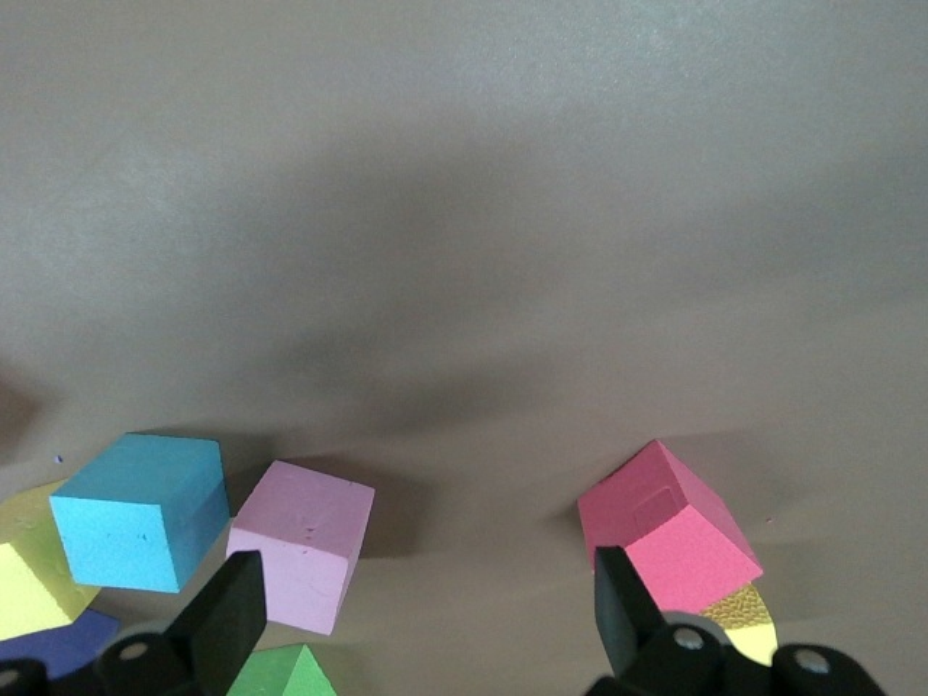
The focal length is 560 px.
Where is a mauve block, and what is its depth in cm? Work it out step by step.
Position in the image: (302, 540)
Endpoints: (272, 620), (314, 471)
Apparent size = sqrt((314 - 272)^2 + (620 - 471)^2) = 155 px
Real size: about 8.2 cm
Depth = focal length * real size / apparent size = 560 * 8.2 / 155 = 29.6 cm
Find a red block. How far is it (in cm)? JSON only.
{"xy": [667, 525], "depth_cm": 26.4}
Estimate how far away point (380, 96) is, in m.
0.25
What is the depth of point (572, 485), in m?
0.33
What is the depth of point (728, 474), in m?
0.32
